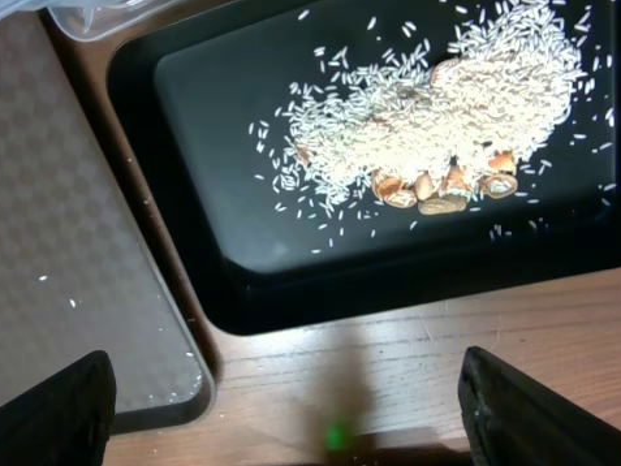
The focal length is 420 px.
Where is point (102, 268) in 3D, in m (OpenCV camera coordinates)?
(-0.156, 0.027, 0.305)

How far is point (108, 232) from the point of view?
293 millimetres

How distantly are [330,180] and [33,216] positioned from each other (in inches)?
8.46

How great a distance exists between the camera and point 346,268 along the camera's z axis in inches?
11.65

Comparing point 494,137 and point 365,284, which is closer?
point 494,137

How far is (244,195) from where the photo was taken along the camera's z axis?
0.908 feet

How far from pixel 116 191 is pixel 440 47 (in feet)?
0.721

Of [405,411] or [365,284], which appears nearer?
[365,284]

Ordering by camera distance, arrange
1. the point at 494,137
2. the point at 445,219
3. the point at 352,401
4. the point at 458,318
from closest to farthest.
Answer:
the point at 494,137
the point at 445,219
the point at 458,318
the point at 352,401

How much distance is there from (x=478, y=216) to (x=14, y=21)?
12.09 inches

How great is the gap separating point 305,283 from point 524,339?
0.538ft

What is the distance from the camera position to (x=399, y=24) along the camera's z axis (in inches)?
9.11

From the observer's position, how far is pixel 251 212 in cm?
28.1

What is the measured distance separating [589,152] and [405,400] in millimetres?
220

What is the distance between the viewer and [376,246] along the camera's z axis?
0.944ft

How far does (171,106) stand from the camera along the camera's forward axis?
0.832 feet

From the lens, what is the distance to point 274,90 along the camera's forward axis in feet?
0.814

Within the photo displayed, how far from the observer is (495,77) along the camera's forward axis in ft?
0.783

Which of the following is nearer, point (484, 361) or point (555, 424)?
point (555, 424)

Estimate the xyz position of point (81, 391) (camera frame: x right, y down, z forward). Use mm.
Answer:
(-46, 32, 80)

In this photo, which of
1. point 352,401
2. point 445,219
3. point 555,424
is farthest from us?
point 352,401

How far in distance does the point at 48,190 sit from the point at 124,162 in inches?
2.46

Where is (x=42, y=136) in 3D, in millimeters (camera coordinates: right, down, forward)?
(-177, -64, 265)
